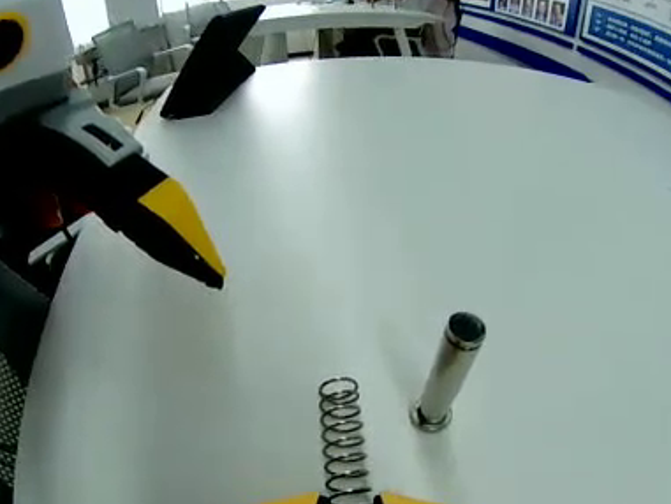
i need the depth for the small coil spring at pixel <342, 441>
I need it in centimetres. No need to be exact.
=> 13
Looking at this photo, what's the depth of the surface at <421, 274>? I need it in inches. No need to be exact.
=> 8
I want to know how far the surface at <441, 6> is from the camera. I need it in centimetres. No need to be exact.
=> 189
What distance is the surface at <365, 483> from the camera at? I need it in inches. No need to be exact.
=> 5
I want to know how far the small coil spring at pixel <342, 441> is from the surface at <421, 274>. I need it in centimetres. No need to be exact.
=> 10
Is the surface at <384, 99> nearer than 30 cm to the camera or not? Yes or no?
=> no
